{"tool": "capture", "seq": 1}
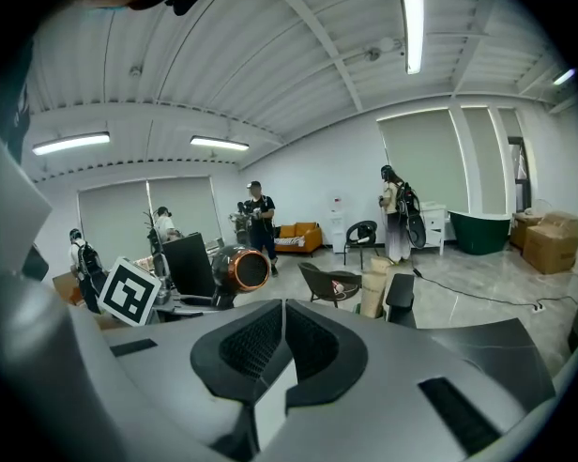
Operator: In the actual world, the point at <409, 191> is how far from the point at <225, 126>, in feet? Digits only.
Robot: 9.5
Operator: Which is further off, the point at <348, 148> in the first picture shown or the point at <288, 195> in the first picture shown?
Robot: point at <288, 195> in the first picture shown
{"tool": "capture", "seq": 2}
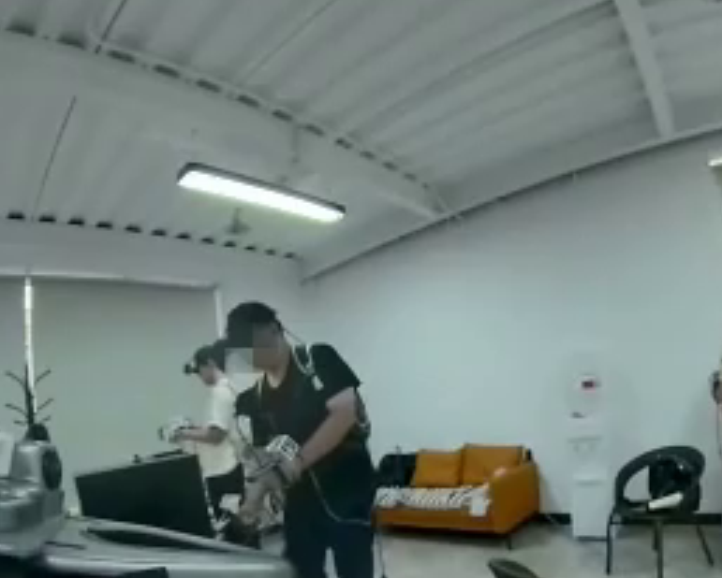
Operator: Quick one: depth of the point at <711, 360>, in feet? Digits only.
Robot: 6.9
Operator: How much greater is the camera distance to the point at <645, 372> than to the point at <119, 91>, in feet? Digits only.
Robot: 1.4
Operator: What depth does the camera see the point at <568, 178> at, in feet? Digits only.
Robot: 9.9
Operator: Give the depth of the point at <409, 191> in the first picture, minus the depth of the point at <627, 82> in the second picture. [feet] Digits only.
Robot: -2.5
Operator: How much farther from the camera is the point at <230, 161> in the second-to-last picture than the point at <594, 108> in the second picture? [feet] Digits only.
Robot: 4.4
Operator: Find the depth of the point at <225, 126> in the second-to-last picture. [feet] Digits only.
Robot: 6.2
